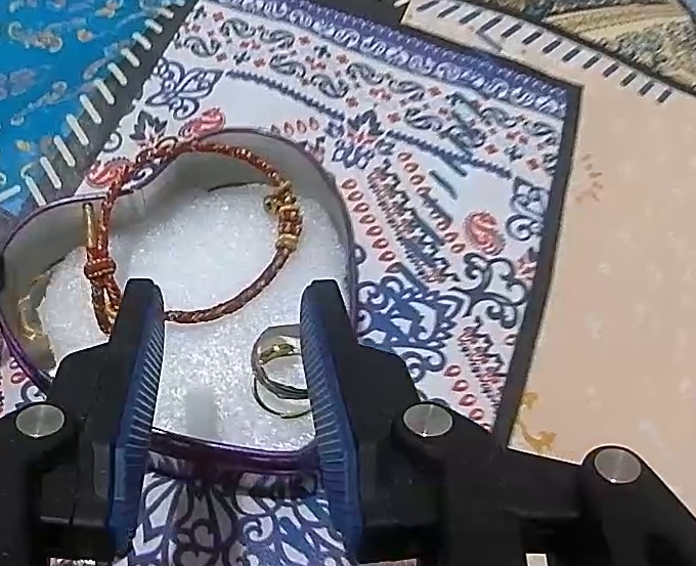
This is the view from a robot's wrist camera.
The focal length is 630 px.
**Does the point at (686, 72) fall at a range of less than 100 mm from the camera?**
no

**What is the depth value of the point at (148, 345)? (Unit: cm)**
10.1

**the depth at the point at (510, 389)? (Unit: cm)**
19.0

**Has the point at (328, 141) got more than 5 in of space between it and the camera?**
yes

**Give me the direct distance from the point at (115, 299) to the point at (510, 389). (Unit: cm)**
11.8

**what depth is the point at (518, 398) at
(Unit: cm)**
18.8

